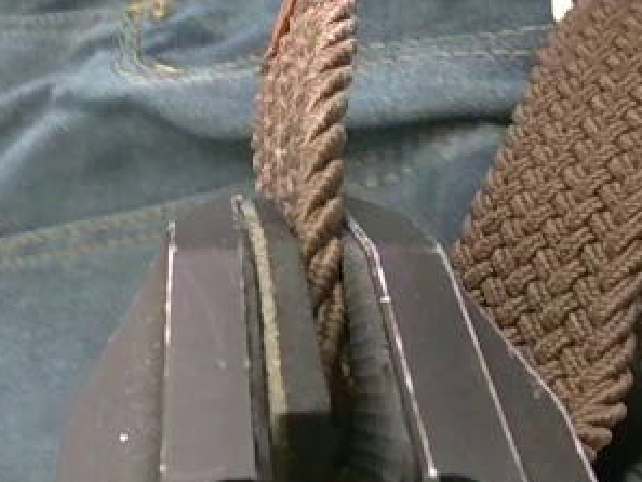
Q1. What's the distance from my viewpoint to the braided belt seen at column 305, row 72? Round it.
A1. about 4 in

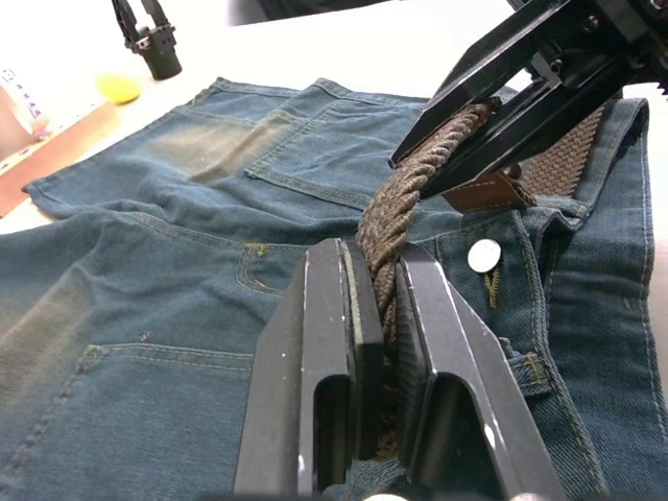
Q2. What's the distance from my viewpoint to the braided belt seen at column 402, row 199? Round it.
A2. about 3 in

